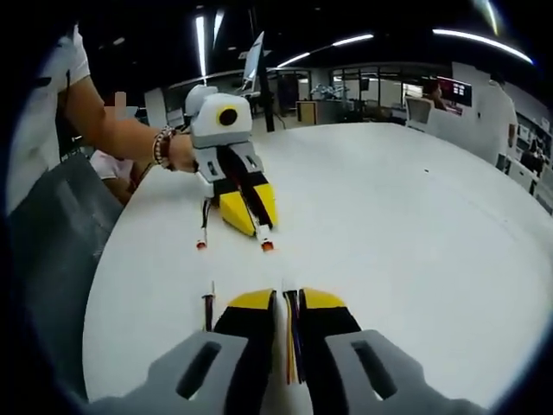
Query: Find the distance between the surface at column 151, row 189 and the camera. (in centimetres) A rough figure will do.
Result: 32 cm
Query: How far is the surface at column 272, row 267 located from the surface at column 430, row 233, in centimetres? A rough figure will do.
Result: 18 cm
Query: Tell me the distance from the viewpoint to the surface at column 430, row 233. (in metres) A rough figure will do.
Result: 0.15 m
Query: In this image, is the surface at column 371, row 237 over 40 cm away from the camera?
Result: no
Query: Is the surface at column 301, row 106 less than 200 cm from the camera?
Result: no
